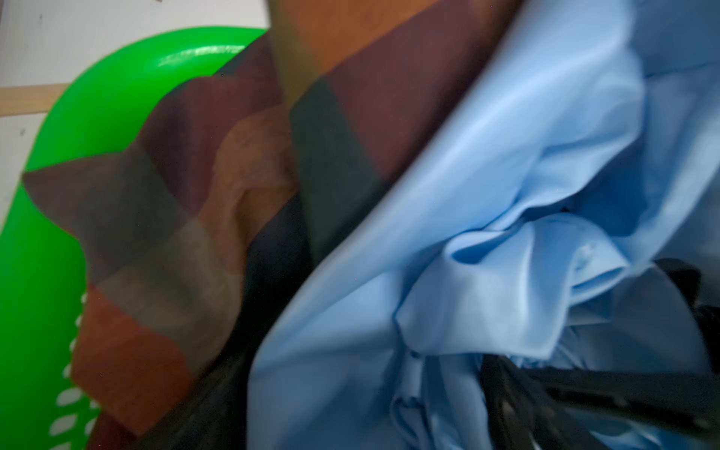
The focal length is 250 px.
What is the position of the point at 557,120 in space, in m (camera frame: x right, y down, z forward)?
(0.050, -0.023, 0.063)

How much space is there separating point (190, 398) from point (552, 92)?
0.118 meters

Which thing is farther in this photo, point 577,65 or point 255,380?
point 255,380

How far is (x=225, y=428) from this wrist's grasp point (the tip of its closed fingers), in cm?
4.6

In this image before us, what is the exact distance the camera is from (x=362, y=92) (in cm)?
6.5

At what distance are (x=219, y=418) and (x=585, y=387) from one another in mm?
117

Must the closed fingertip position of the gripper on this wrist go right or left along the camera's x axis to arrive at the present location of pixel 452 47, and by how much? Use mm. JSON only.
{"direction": "right", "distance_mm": 23}

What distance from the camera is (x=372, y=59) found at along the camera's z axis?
0.064 m

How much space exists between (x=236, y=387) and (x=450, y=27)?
0.114 meters

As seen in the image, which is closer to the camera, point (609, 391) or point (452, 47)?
point (452, 47)

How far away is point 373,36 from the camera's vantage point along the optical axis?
0.063 metres

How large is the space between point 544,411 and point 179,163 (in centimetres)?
13.1

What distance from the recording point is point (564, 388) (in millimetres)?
87

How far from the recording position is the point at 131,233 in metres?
0.090

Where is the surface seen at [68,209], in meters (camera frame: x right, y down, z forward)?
(-0.108, -0.004, 0.094)

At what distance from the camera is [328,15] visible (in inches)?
2.58

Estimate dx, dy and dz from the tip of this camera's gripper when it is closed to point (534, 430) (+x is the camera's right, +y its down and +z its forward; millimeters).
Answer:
(45, 1, -30)

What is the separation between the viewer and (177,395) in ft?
0.265

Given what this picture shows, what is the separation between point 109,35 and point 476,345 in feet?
1.188

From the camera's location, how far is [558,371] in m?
0.092

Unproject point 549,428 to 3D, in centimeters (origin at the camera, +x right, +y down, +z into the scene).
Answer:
(4.7, 4.8, 6.1)

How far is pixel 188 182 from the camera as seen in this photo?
8.8 cm
